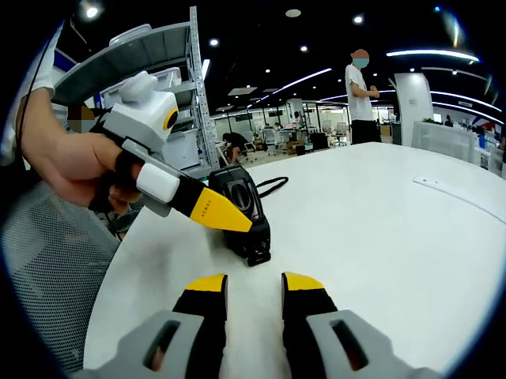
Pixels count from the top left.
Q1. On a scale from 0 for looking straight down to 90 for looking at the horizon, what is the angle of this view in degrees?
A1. 70

